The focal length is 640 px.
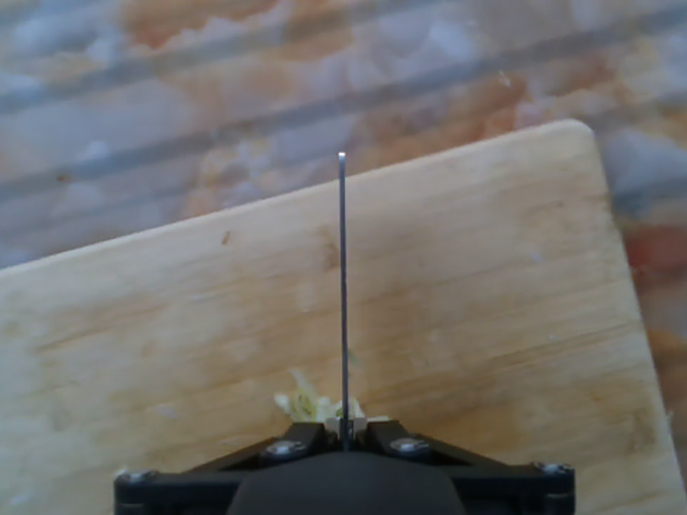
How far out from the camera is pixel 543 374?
298mm

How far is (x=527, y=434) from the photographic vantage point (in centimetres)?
29.8

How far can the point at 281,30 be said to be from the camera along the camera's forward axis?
0.31 meters

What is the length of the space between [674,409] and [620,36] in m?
0.18

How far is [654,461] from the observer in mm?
299

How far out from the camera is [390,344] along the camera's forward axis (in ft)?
0.97

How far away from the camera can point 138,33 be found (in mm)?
311

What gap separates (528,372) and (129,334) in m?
0.18

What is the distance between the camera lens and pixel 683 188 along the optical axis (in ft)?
1.03

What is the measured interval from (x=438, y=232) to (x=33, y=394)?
0.651 feet

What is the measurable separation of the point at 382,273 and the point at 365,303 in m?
0.02

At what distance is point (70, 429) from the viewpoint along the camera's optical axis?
0.30 meters

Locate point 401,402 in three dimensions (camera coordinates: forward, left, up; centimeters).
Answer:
(29.8, -2.7, -6.7)

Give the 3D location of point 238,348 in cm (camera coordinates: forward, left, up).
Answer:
(29.7, 4.8, -4.2)

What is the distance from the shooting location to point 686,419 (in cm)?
31.6

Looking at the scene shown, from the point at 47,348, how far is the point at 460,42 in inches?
9.44

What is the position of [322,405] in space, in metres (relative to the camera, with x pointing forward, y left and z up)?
(0.297, 0.009, -0.068)

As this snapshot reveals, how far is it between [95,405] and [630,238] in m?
0.27
